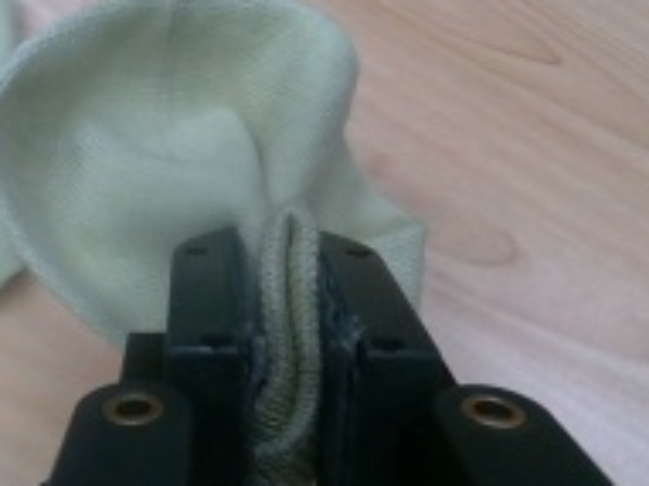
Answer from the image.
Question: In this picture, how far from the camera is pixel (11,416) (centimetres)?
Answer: 16.6 centimetres

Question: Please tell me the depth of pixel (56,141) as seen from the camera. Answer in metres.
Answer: 0.088 metres

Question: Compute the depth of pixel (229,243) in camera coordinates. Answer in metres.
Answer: 0.088 metres

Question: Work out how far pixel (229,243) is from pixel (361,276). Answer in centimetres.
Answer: 1.6 centimetres

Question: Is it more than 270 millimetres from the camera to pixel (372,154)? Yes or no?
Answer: no

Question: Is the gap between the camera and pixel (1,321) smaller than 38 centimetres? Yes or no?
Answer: yes

